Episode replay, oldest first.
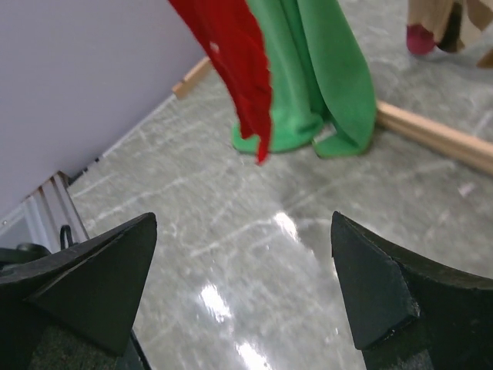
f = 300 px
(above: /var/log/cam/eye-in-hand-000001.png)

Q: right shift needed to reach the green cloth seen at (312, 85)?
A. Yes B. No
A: A
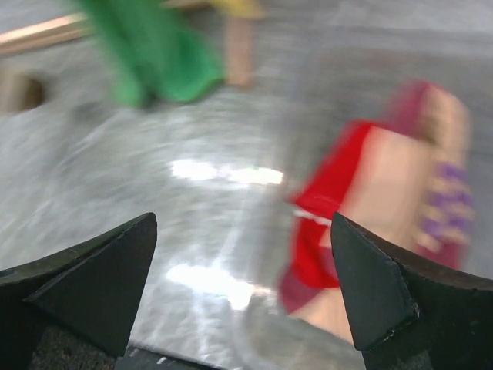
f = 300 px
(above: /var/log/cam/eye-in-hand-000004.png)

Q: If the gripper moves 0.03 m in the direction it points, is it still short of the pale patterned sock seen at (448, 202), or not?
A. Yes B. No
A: A
